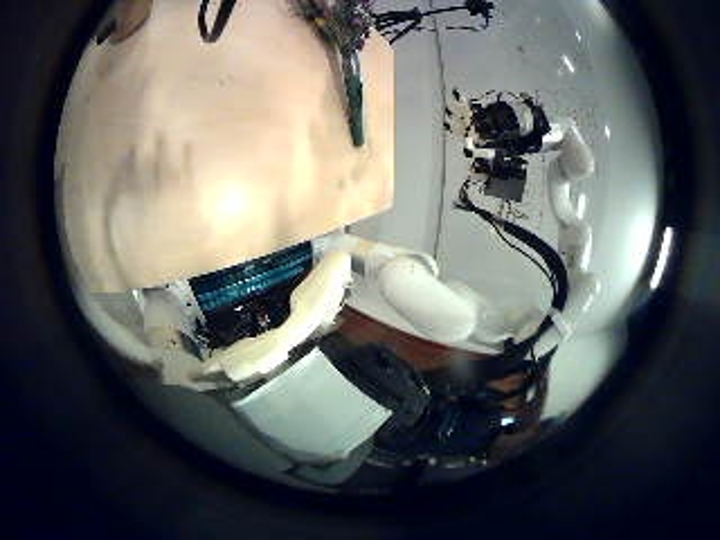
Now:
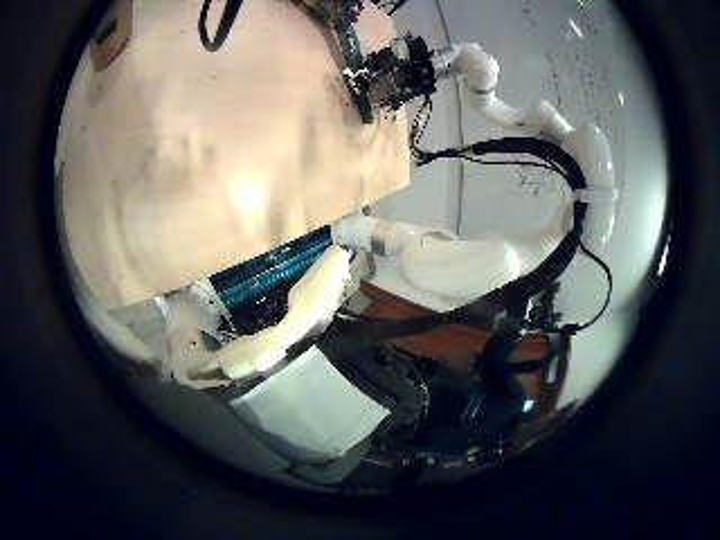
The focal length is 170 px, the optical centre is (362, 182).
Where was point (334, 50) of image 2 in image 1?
[335, 72]
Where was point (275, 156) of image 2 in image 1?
[268, 166]
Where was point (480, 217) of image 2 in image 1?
[459, 243]
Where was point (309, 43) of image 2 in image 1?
[312, 62]
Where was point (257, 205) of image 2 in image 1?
[244, 213]
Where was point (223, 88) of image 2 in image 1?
[228, 92]
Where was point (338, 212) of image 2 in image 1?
[322, 228]
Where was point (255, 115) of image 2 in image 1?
[254, 124]
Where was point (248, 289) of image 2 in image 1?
[224, 296]
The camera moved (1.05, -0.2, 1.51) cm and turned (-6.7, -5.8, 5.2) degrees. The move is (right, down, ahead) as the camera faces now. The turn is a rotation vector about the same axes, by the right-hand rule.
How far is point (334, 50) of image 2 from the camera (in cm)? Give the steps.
Match in image 1: (335, 72)
Lens distortion: too large to triangulate
Depth ≈ 36.8 cm
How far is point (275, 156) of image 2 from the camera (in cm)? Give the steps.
Match in image 1: (268, 166)
Lens distortion: too large to triangulate
Depth ≈ 29.3 cm
